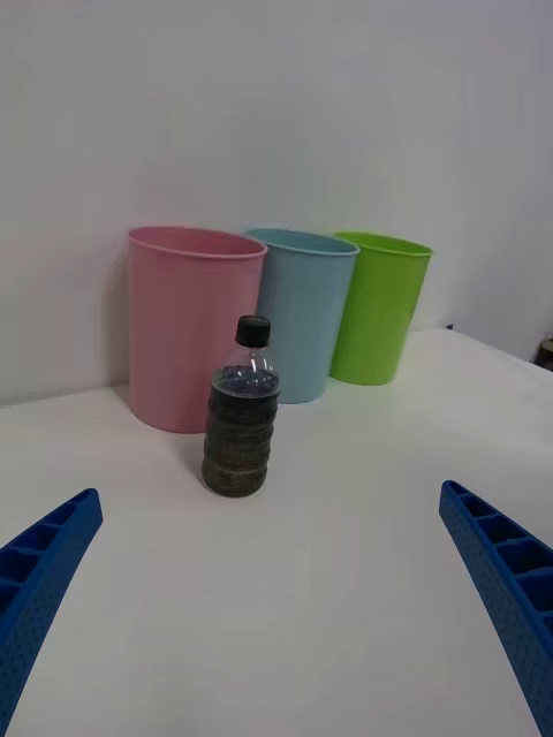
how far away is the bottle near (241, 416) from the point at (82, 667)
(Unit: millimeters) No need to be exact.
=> 219 millimetres
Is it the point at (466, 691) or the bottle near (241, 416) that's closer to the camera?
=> the point at (466, 691)
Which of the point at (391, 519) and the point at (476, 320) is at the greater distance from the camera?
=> the point at (476, 320)
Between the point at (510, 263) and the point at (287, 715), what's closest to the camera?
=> the point at (287, 715)
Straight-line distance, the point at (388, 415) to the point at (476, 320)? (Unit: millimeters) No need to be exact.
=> 627 millimetres
